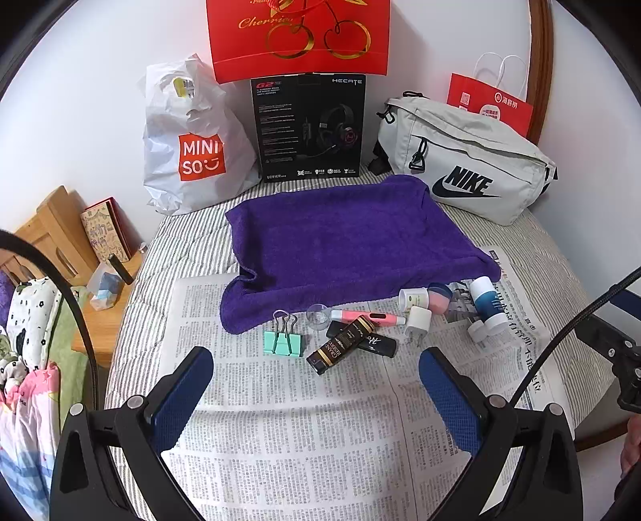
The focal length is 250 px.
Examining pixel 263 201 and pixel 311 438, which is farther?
pixel 263 201

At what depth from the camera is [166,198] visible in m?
0.406

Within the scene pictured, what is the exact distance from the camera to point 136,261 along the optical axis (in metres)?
0.618

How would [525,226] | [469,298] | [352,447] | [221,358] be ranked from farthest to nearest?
[525,226] > [469,298] > [221,358] > [352,447]

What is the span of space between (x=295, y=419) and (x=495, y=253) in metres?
0.397

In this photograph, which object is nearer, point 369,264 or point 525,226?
point 369,264

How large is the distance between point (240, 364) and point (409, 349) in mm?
194

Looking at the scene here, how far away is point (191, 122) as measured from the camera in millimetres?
280

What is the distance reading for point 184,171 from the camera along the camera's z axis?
360 millimetres

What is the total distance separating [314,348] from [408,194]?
1.080ft

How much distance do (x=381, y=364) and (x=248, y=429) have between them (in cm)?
15.7

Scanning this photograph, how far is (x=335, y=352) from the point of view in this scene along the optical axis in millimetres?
249

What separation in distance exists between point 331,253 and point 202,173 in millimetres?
268

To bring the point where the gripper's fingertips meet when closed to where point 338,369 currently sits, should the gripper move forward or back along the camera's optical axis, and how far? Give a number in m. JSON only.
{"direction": "forward", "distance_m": 0.122}

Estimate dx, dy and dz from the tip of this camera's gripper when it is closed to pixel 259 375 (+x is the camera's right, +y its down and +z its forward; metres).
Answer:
(-0.062, 0.070, 0.117)

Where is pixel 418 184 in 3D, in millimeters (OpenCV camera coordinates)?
(192, -177, 414)

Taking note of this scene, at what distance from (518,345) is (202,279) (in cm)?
45.6

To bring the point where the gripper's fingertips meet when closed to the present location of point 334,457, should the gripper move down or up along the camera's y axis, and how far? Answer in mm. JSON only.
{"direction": "down", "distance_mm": 133}

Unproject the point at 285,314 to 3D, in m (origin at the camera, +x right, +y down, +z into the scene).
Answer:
(-0.038, 0.044, 0.294)

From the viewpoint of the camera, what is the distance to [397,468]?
17.5cm

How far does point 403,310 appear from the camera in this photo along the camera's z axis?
11.33 inches

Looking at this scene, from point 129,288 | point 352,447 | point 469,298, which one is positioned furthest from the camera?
point 129,288

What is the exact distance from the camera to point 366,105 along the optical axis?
44.7 centimetres

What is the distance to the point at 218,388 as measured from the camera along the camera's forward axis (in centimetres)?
23.7

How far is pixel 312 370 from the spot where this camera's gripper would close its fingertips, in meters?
0.138

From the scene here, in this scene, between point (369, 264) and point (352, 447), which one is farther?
point (369, 264)

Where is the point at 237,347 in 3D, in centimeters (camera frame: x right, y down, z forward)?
(-9.3, 8.1, 27.0)
